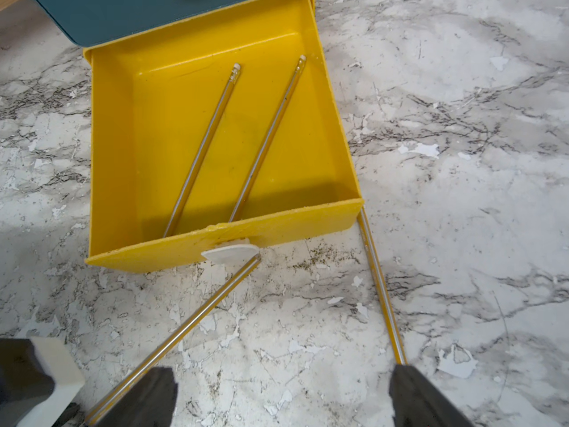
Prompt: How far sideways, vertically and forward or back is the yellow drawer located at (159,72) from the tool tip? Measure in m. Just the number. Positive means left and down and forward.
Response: [0.120, -0.072, 0.275]

